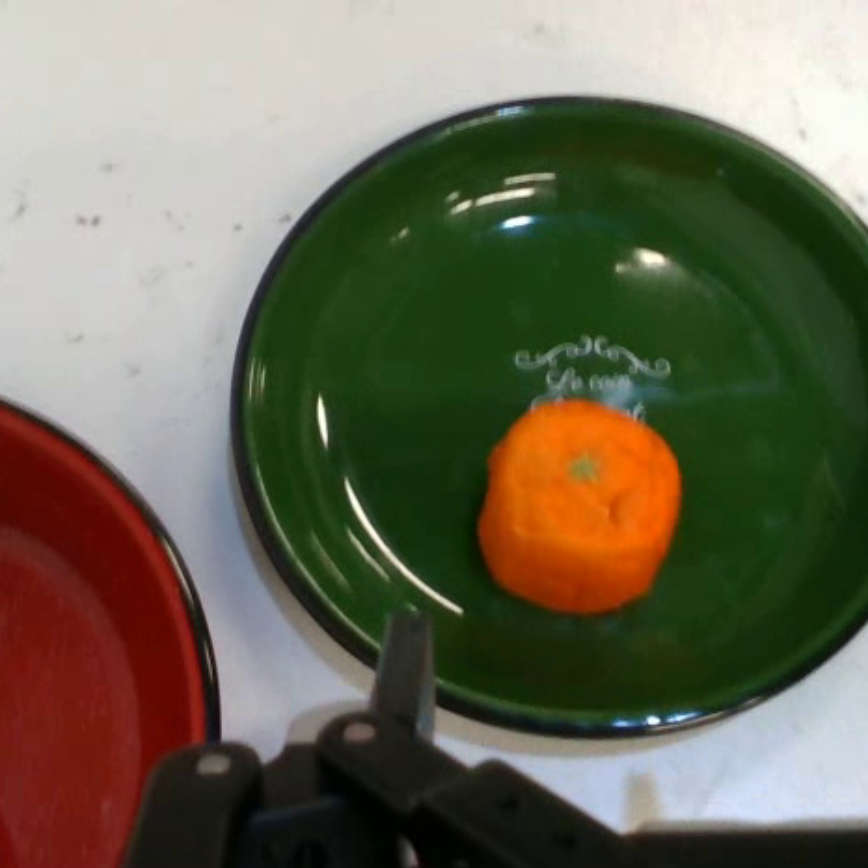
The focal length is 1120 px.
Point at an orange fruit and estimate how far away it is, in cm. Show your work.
Location: (582, 503)
Edges: (563, 612), (598, 405)
Size in pixels = √((598 - 563)² + (612 - 405)²) = 210 px
Physical size ≈ 6.7 cm
Distance from the camera = focal length · physical size / size in pixels = 1120 · 6.7 / 210 = 35.7 cm
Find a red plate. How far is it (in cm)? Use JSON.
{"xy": [41, 691], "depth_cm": 35.1}
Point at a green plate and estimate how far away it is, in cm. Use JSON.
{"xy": [766, 259], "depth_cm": 40.1}
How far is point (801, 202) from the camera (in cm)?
39.2
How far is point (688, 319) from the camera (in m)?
0.400
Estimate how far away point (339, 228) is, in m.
0.391
